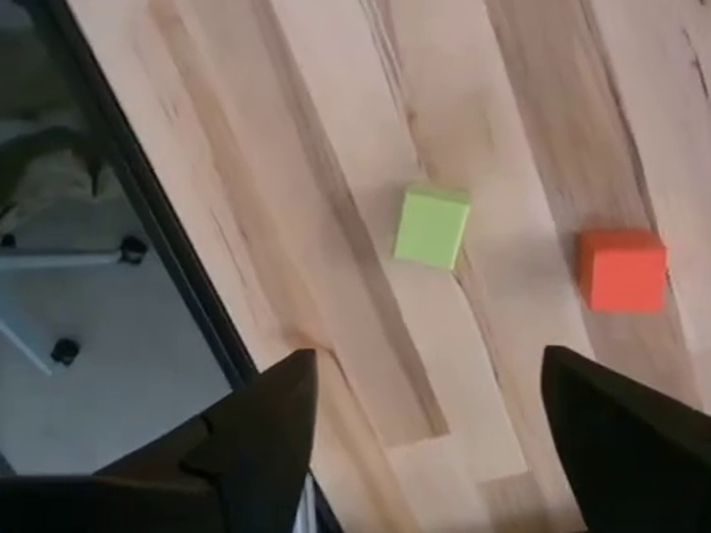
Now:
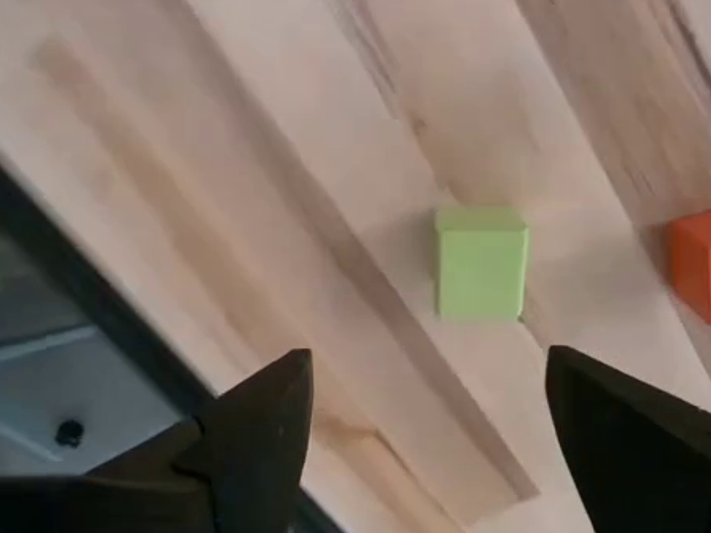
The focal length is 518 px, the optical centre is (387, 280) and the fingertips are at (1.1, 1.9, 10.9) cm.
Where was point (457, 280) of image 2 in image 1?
[410, 235]
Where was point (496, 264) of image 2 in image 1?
[441, 228]
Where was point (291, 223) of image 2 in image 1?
[304, 168]
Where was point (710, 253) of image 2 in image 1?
[595, 254]
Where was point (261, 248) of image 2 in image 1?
[277, 181]
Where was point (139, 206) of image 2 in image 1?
[196, 128]
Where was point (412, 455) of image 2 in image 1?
[356, 378]
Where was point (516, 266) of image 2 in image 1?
[455, 232]
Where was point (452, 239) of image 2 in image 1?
[412, 199]
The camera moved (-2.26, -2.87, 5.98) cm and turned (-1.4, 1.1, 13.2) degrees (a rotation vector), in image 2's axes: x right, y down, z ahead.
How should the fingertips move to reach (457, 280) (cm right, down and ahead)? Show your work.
Match in image 1: (410, 235)
Lens distortion: small
With the camera's turn undone = (410, 235) rotated by (1.4, -1.1, -13.2) degrees = (388, 219)
Disparity in x = 388 - 457 = -69 px
Pixels from centre = 388 - 387 = 1 px
Depth = (focal length × move right - pixels from centre × move ahead) / disparity = (518 × (-2.26) - 1 × 5.98) / (-69) = (-1170.68 - 5.98) / (-69) = -1176.66 / (-69) = 17.1 cm
Right of the camera = (x - centre x) × depth / focal length = (457 - 387) × 17.1 / 518 = 2.3 cm
Down from the camera = (y - centre y) × depth / focal length = (280 - 280) × 17.1 / 518 = 0.0 cm
Offset = (right, down, depth) - fingertips = (2.3, 0.0, 17.1) - (1.1, 1.9, 10.9) = (1.2, -1.9, 6.2) cm
Between the fingers? no
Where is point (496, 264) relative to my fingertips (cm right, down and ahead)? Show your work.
Match in image 1: (441, 228)
Lens distortion: small
With the camera's turn undone = (441, 228) rotated by (1.4, -1.1, -13.2) degrees = (416, 206)
Disparity in x = 416 - 496 = -80 px
Pixels from centre = 416 - 387 = 29 px
Depth = (focal length × move right - pixels from centre × move ahead) / disparity = (518 × (-2.26) - 29 × 5.98) / (-80) = (-1170.68 - 173.42) / (-80) = -1344.1 / (-80) = 16.8 cm
Right of the camera = (x - centre x) × depth / focal length = (496 - 387) × 16.8 / 518 = 3.5 cm
Down from the camera = (y - centre y) × depth / focal length = (264 - 280) × 16.8 / 518 = -0.5 cm
Offset = (right, down, depth) - fingertips = (3.5, -0.5, 16.8) - (1.1, 1.9, 10.9) = (2.4, -2.4, 5.9) cm
Between the fingers? no
